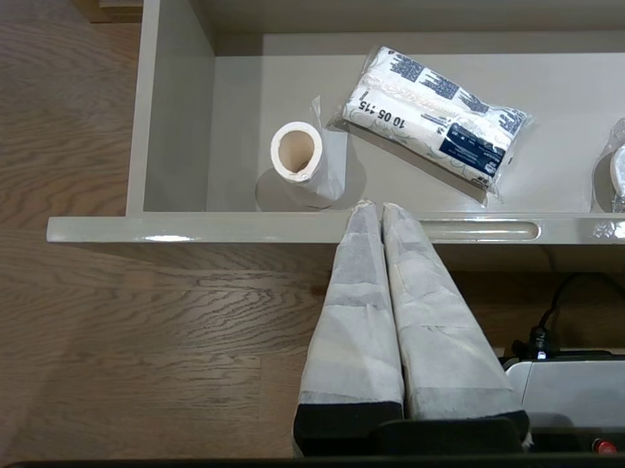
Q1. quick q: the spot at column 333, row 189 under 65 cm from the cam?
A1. yes

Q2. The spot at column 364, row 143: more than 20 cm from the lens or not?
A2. yes

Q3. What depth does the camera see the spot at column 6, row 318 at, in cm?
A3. 94.0

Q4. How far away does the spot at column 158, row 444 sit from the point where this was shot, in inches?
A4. 33.8

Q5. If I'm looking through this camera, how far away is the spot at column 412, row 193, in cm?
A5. 49.9

